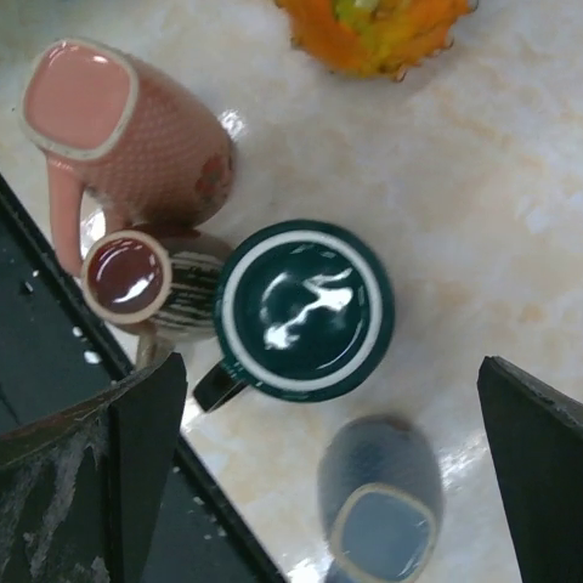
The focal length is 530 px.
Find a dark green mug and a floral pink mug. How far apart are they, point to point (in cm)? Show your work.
Dark green mug: at (305, 315), depth ≈ 22.6 cm
Floral pink mug: at (132, 142), depth ≈ 22.3 cm
Gap across the image ≈ 10.4 cm
Depth gap = 22.6 - 22.3 = 0.3 cm
Total distance = sqrt(gap across the image^2 + depth gap^2) = sqrt(10.4^2 + 0.3^2) = 10.4 cm
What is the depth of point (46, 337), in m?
0.32
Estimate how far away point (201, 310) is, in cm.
25.8
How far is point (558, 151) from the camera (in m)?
0.31
